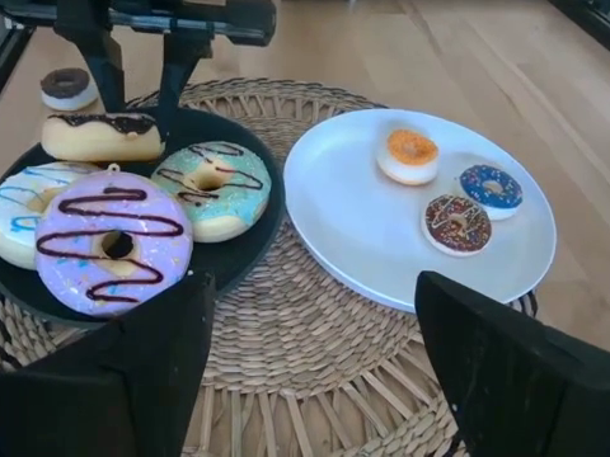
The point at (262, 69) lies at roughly 45cm from the camera.
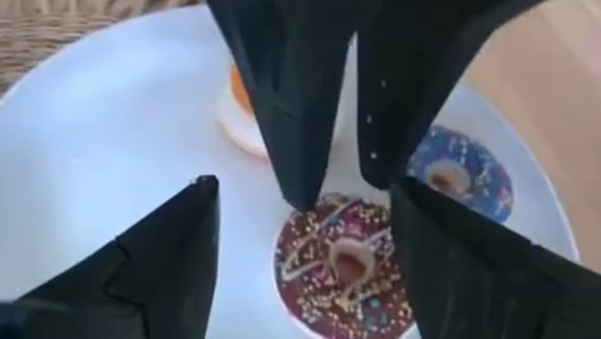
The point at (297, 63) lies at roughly 12cm from the camera.
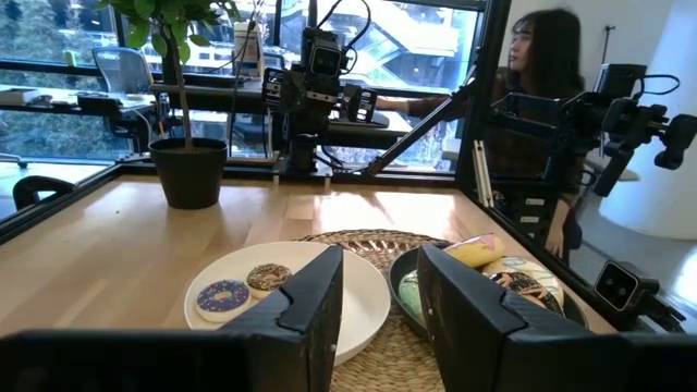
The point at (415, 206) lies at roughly 64cm from the camera.
